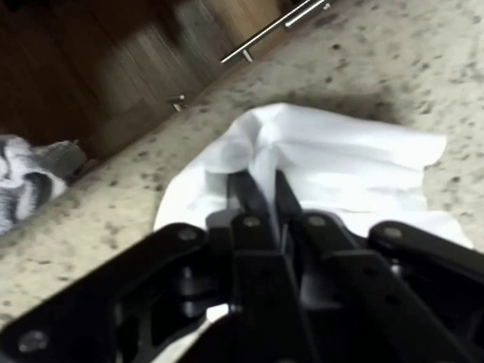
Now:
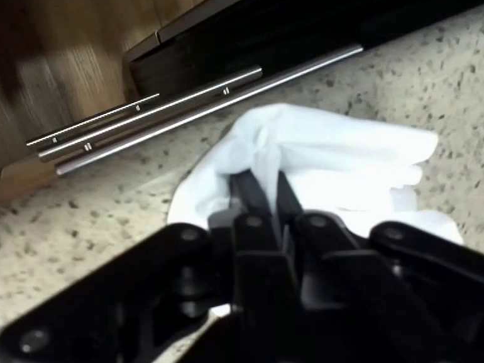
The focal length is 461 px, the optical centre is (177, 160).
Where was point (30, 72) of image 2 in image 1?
[187, 12]
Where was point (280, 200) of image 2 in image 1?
moved
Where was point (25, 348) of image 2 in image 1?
on the gripper
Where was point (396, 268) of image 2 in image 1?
on the gripper
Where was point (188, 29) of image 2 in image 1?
out of view
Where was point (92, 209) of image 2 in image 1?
out of view
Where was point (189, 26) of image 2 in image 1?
out of view
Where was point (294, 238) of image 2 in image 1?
on the gripper
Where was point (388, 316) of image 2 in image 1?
on the gripper
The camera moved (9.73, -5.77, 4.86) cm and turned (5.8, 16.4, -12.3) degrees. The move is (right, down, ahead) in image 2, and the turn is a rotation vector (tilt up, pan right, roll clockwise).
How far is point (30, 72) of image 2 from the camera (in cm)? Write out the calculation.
Match in image 1: (187, 12)
Lens distortion: small
With the camera's turn undone = (187, 12) rotated by (-5.8, -16.4, 12.3) degrees = (82, 50)
Disparity in x = 82 - 30 = 52 px
Pixels from centre = 82 - 177 = -95 px
Depth = (focal length * move right - pixels from centre * move ahead) / disparity = (461 * 9.73 - (-95) * 4.86) / 52 = (4485.53 - (-461.7)) / 52 = 4947.23 / 52 = 95.1 cm
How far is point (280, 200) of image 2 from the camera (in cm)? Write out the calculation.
Match in image 1: it moved, so can't triangulate
Depth ~ 15.2 cm
